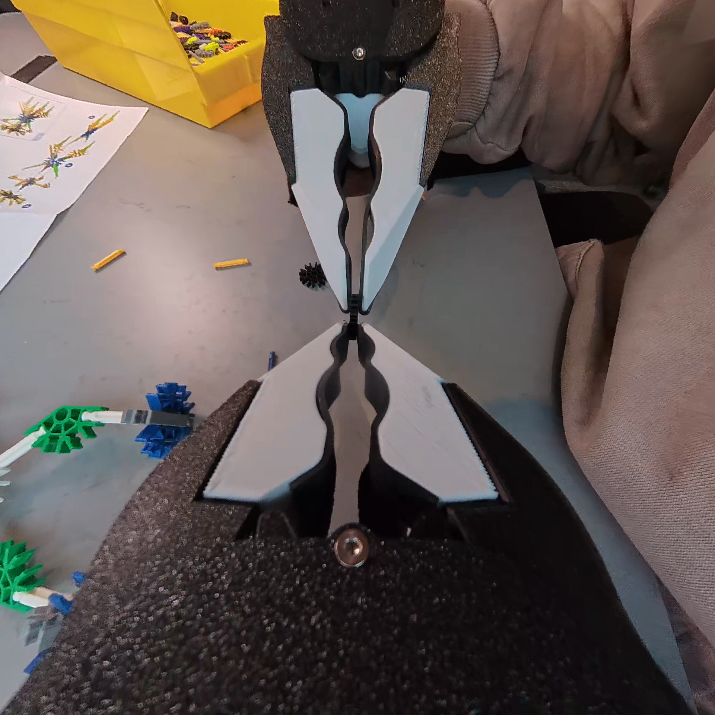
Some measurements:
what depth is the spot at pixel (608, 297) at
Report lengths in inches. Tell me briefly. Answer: From the lens, the spot at pixel (608, 297) is about 7.9 inches away.
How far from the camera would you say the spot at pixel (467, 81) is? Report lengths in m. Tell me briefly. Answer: The distance from the camera to the spot at pixel (467, 81) is 0.204 meters.
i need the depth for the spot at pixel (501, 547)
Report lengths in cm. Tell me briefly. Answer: In camera coordinates, the spot at pixel (501, 547) has a depth of 5.6 centimeters.
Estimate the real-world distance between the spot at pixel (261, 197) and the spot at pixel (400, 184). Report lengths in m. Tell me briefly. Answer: distance from the spot at pixel (261, 197) to the spot at pixel (400, 184) is roughly 0.180 meters
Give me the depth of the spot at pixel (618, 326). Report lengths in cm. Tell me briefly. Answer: Looking through the camera, the spot at pixel (618, 326) is about 16.8 centimeters away.
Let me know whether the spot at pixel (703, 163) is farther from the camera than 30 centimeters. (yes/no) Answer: No.
